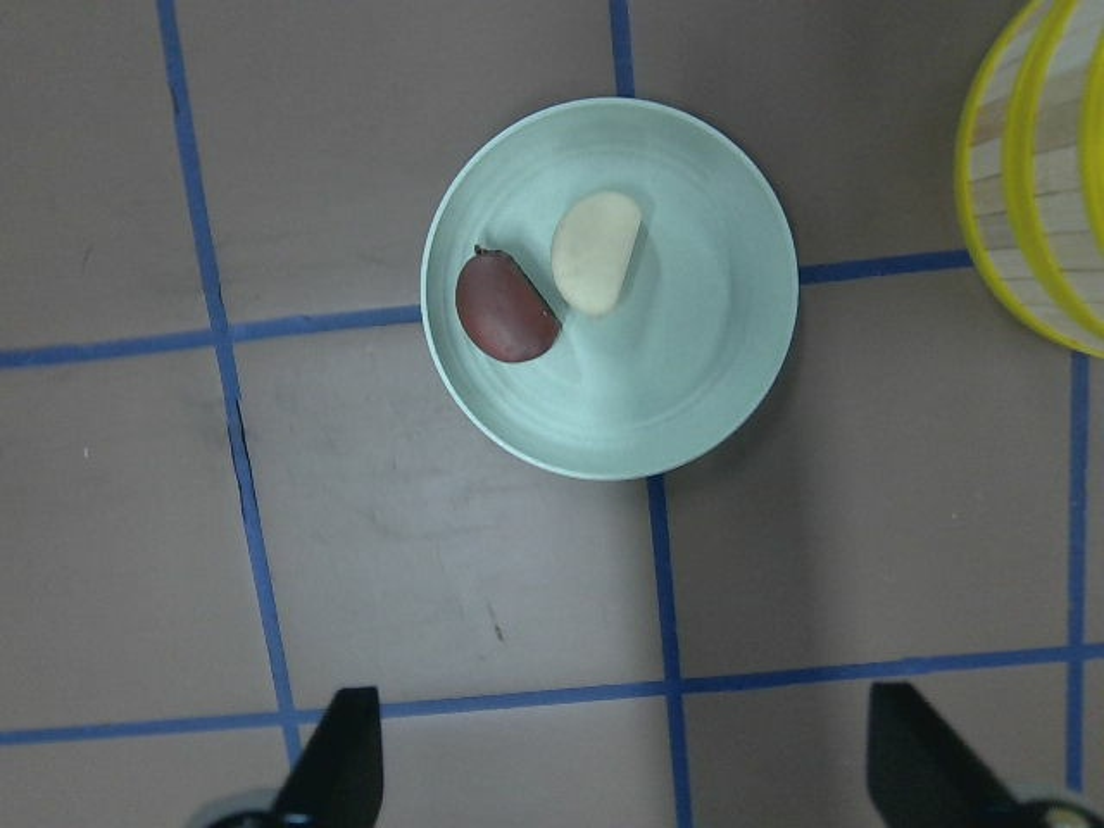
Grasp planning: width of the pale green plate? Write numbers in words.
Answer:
twenty centimetres
